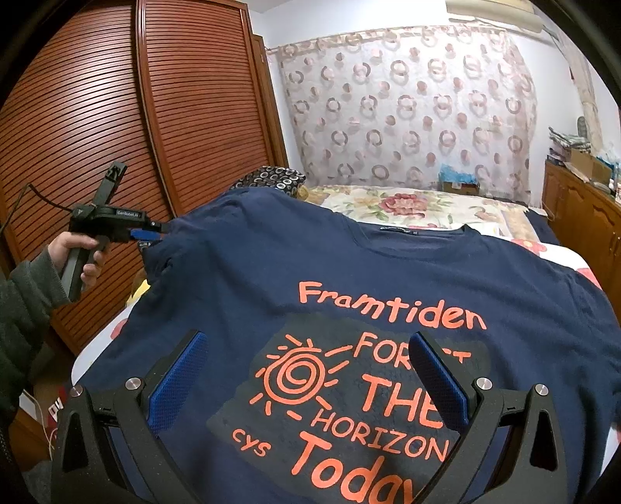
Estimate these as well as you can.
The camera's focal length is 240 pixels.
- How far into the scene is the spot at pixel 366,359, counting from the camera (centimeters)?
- About 18.7 centimeters
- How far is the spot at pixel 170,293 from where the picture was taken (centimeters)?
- About 27.5 centimeters
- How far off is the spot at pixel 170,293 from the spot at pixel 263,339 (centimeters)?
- About 14.6 centimeters
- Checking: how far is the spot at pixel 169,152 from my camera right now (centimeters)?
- About 74.4 centimeters
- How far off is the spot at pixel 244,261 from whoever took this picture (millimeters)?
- About 308 millimeters
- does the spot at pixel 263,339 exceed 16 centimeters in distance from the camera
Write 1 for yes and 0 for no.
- 1
